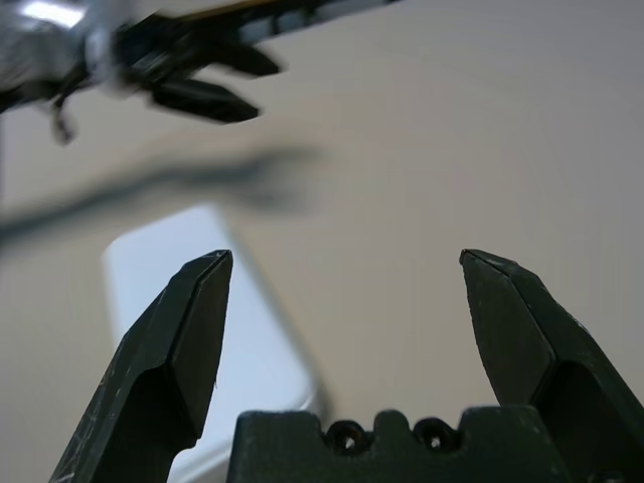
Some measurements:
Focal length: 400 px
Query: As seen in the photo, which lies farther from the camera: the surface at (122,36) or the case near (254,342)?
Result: the surface at (122,36)
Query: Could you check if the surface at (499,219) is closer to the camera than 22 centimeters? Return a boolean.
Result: false
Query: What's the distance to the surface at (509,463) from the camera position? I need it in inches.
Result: 2.2 inches
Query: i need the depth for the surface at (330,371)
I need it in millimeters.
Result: 235 millimeters
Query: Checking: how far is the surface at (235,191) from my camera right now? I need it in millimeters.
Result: 395 millimeters
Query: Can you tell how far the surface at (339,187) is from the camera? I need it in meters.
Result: 0.382 meters
